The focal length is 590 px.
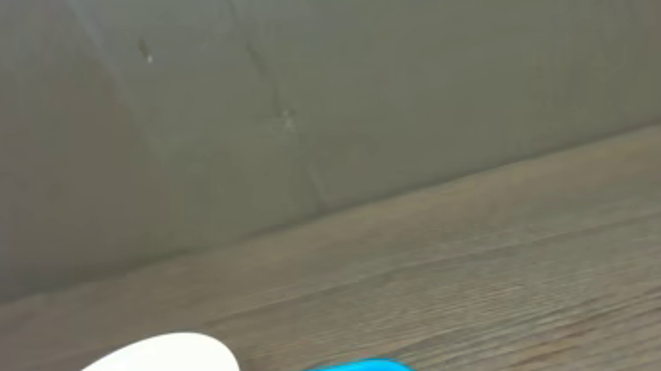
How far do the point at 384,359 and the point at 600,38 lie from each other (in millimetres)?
342

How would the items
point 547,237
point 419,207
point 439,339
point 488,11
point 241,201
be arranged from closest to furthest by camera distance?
point 439,339
point 547,237
point 488,11
point 419,207
point 241,201

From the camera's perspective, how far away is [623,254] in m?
0.392

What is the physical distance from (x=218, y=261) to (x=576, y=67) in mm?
418

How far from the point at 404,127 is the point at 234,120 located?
0.173 metres

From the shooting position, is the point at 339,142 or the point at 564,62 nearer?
the point at 564,62

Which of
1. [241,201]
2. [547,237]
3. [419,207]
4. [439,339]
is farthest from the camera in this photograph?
[241,201]

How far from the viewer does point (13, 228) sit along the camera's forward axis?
0.741m

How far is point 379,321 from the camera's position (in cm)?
44.1

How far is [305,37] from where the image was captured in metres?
0.561

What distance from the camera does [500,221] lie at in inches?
19.59

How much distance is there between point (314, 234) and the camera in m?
0.624

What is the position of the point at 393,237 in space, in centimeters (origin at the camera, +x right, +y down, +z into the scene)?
(6.1, 5.0, 55.1)

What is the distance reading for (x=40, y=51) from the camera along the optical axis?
621mm

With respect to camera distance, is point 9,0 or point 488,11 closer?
point 488,11

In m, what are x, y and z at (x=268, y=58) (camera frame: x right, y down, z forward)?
(-0.056, -0.121, 0.578)

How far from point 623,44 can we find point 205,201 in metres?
0.458

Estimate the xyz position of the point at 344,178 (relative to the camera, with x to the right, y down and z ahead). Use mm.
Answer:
(18, -7, 624)

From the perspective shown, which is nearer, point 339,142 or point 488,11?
point 488,11

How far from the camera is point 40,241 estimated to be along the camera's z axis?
0.743 m

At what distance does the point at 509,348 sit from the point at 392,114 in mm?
287

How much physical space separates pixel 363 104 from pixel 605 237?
0.873 feet

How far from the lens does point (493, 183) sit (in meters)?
0.566
